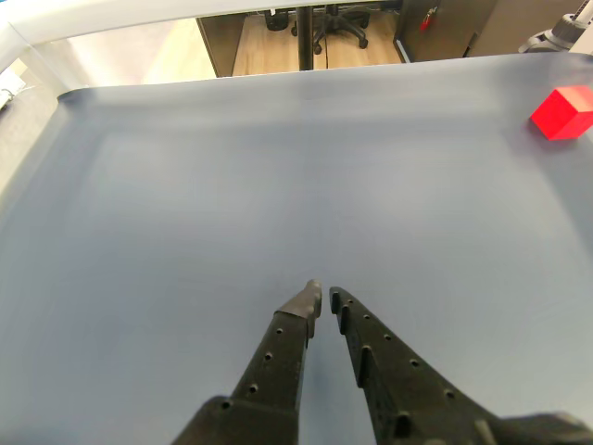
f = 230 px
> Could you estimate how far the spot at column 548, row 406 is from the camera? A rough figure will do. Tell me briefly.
Maybe 0.13 meters.
